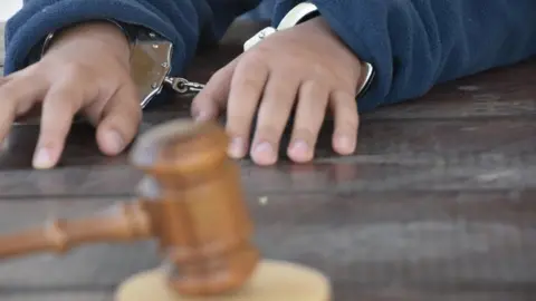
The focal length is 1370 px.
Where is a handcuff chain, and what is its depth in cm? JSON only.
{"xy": [183, 85], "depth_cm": 110.3}
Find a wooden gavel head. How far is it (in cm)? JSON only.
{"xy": [195, 205], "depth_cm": 67.8}
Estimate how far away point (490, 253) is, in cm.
75.7
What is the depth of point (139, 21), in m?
1.087
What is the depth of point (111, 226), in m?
0.685
